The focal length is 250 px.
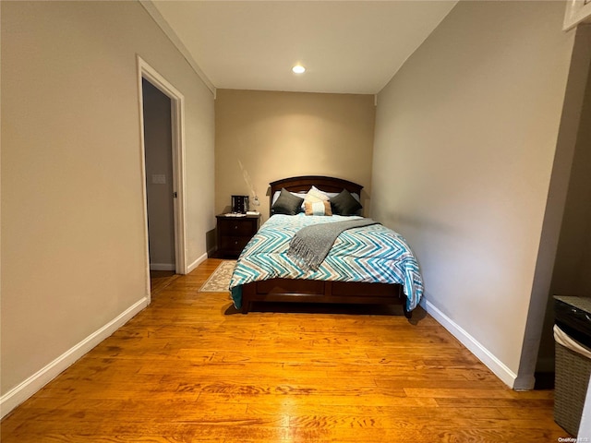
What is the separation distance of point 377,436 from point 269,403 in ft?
1.68

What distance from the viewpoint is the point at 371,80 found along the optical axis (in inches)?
139

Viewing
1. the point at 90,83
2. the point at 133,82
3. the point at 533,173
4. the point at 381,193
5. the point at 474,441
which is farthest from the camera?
the point at 381,193

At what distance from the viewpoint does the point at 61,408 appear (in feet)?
3.88

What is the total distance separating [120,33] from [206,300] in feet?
7.25

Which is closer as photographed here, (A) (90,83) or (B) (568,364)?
(B) (568,364)

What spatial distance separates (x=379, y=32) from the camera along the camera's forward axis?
2.41 meters

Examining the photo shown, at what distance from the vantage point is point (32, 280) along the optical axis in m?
1.23

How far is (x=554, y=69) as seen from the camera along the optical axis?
1197 mm

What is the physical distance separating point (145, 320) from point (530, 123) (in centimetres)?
286

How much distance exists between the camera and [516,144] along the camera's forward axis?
139cm

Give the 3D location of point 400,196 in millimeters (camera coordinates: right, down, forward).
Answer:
(1258, -305, 2975)

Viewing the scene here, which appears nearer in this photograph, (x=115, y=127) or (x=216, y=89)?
(x=115, y=127)

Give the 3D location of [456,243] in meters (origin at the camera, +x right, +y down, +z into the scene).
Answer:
(1.22, 0.16, 1.88)

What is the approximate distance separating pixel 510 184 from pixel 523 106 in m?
0.42

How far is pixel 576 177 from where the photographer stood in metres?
1.32

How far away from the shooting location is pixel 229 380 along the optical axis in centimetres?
138

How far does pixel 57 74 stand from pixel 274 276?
5.99 ft

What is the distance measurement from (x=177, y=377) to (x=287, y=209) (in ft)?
8.92

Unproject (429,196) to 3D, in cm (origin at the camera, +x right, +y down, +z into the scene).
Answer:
(123, -23, 227)

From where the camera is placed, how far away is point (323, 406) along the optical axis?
1222 millimetres

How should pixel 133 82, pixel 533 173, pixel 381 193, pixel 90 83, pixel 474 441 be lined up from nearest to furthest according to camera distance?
pixel 474 441
pixel 533 173
pixel 90 83
pixel 133 82
pixel 381 193

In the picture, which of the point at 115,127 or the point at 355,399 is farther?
the point at 115,127
